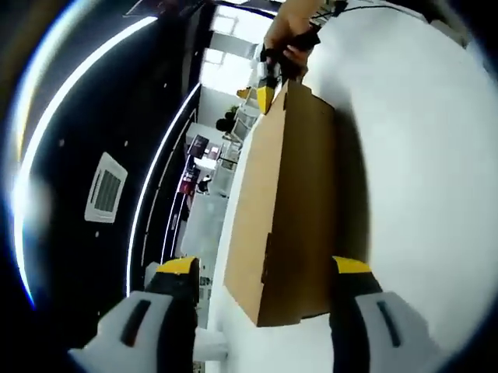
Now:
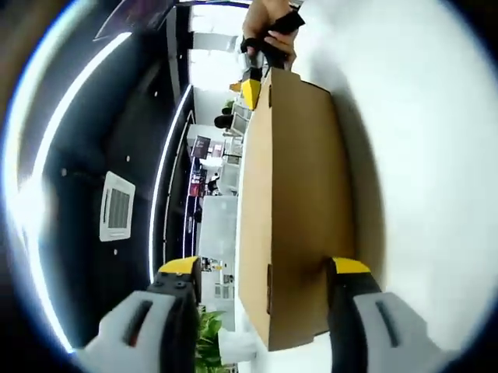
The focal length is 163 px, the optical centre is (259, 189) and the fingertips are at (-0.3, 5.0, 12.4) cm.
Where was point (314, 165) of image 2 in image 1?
[313, 172]
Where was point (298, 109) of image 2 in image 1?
[307, 119]
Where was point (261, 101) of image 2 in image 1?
[275, 106]
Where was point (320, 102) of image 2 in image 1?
[325, 116]
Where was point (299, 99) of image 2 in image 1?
[308, 110]
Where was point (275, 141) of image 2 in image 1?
[284, 145]
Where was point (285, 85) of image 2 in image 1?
[298, 96]
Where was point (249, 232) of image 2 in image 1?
[243, 231]
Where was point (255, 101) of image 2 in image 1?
[268, 106]
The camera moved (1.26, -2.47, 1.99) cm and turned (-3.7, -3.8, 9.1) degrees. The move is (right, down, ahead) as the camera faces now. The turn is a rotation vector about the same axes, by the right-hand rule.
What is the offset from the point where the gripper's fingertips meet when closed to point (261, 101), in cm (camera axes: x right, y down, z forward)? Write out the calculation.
In image 1: (275, 106)
Lens distortion: too large to triangulate
Estimated depth ≈ 19.8 cm
Right of the camera ≈ 0.3 cm
Down from the camera ≈ -11.9 cm
From the fingertips = (right, down, depth) − fingertips = (0.3, -11.9, 19.8) − (-0.3, 5.0, 12.4) = (0.6, -16.9, 7.4) cm
Between the fingers? no
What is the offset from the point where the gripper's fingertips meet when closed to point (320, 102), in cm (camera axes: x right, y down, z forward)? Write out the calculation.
In image 1: (325, 116)
Lens distortion: large, but it mostly cancels out here
Corrected for the turn = (325, 116) rotated by (3.7, 3.8, -9.1) degrees = (326, 90)
Shift in y = 90 − 102 = -12 px
Pixels from centre = 90 − 189 = -99 px
Depth = (focal length × move down − pixels from centre × move ahead) / shift = (163 × (-2.47) − (-99) × 1.99) / (-12) = (-402.61 − (-197.01)) / (-12) = -205.6 / (-12) = 17.1 cm
Right of the camera ≈ 7.5 cm
Down from the camera ≈ -10.6 cm
From the fingertips = (right, down, depth) − fingertips = (7.5, -10.6, 17.1) − (-0.3, 5.0, 12.4) = (7.8, -15.6, 4.7) cm
Between the fingers? no
